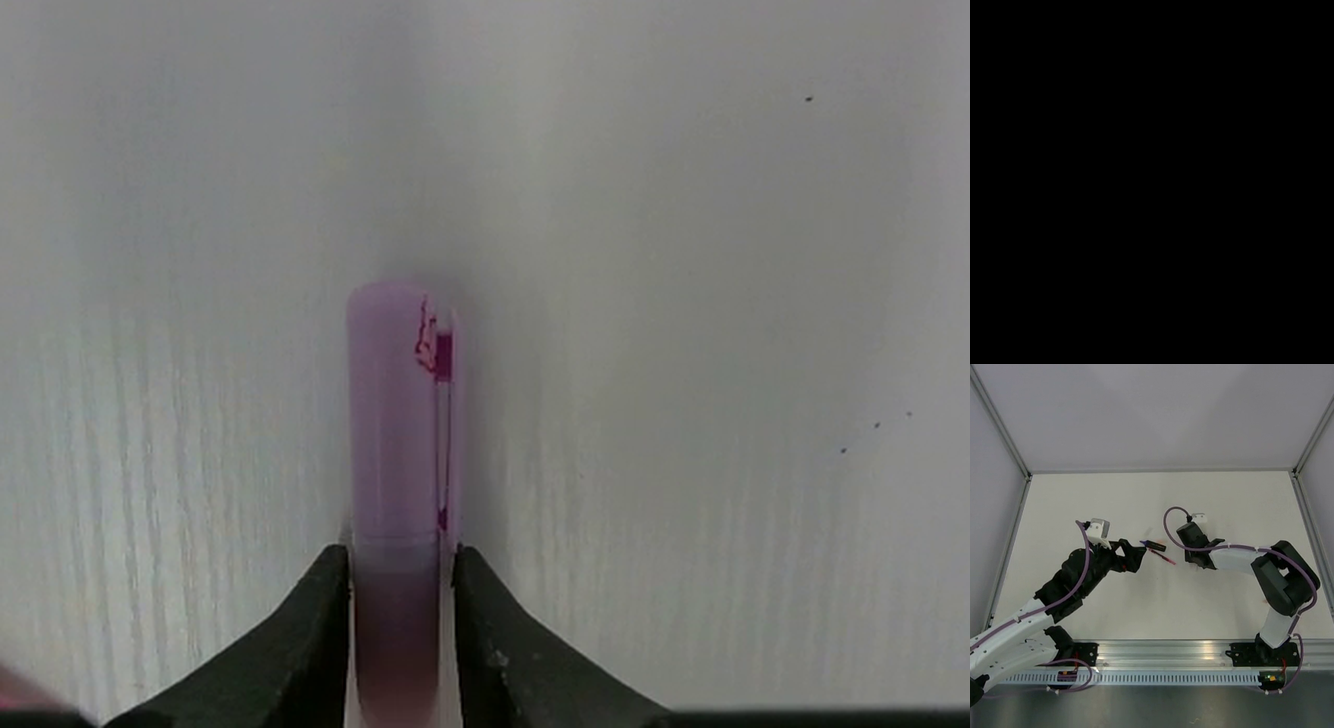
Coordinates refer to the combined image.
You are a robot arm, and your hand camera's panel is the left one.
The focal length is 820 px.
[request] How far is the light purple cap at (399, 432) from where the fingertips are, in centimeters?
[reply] Approximately 2.7 cm.
